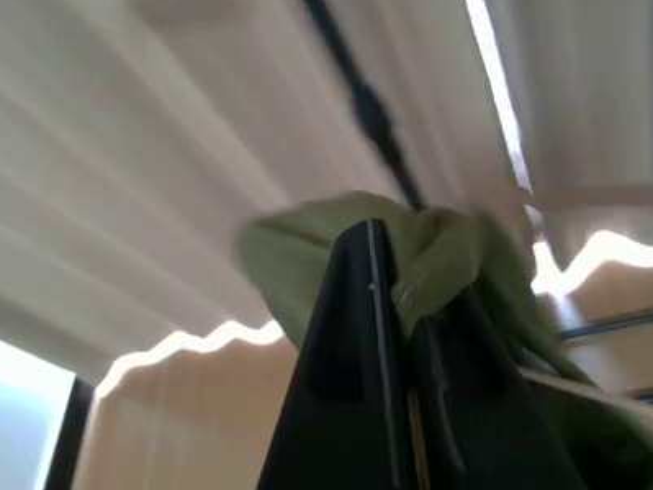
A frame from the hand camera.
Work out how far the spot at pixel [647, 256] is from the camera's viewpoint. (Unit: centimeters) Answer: Roughly 113.5cm.
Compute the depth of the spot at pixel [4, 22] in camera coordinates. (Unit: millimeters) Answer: Roughly 716mm.
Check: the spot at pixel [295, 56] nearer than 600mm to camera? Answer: No.
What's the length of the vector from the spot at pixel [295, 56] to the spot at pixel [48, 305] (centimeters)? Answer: Roughly 94.8cm.
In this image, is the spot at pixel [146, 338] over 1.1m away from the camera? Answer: Yes.
